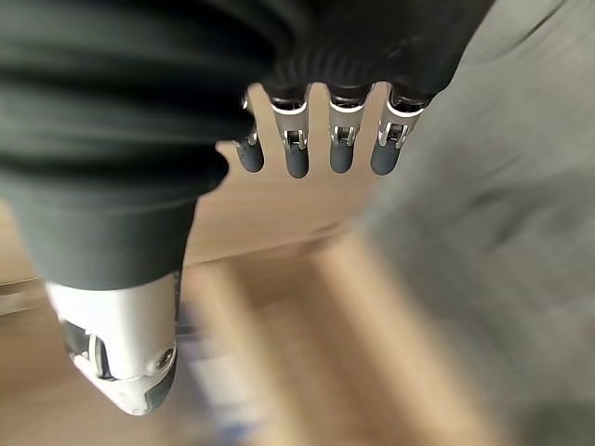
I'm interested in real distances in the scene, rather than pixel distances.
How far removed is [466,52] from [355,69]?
69.8 cm

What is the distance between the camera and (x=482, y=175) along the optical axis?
602 millimetres

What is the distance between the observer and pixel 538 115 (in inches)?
20.71

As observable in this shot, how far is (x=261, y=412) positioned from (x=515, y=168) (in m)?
0.64

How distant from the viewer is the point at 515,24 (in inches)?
20.56

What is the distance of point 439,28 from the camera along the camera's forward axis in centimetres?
6.7

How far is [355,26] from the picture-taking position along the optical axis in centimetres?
6.2

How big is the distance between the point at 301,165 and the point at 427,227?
605 mm

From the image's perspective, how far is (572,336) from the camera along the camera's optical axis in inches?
21.45

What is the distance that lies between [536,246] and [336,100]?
24.76 inches

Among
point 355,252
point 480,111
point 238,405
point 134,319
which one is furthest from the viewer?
point 355,252

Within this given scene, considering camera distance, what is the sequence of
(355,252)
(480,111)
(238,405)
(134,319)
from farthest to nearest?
(355,252) > (480,111) > (238,405) > (134,319)

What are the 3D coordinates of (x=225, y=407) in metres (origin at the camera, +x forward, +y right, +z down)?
(0.506, -0.098, 0.289)

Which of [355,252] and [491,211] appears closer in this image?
[491,211]

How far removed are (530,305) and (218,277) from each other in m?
0.61

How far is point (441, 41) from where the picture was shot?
0.07 m

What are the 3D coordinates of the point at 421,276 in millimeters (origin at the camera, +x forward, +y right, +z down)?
(727, 342, 94)

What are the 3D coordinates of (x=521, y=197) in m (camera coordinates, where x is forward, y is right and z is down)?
(0.565, 0.457, -0.079)

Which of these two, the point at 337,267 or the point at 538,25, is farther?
the point at 337,267

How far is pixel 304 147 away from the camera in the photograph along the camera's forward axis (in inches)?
6.97

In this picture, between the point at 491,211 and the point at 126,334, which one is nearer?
the point at 126,334

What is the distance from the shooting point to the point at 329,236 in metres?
0.83

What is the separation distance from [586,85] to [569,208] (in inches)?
8.12
